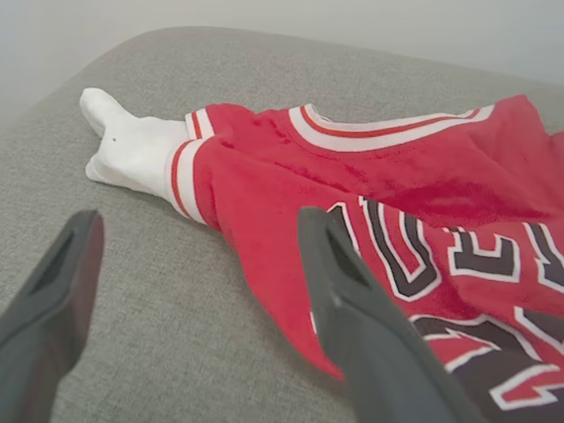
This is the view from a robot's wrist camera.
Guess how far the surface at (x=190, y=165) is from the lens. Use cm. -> The depth is 24.9 centimetres.
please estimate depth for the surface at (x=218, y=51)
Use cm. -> Roughly 42.7 centimetres.
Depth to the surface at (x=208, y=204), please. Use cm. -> It's 24.9 centimetres away.
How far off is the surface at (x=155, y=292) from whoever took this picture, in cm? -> Maybe 24.1 centimetres.
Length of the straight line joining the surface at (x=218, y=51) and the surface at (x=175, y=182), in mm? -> The distance is about 219 millimetres.
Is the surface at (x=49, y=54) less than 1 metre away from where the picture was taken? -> Yes.
